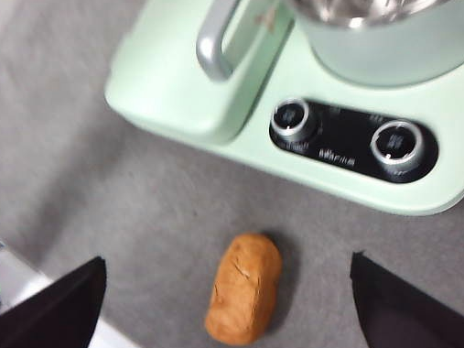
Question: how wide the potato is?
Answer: 5.4 cm

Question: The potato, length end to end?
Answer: 9.2 cm

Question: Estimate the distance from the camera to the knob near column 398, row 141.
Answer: 28.7 cm

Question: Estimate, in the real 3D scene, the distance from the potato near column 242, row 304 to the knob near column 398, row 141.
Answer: 17.2 cm

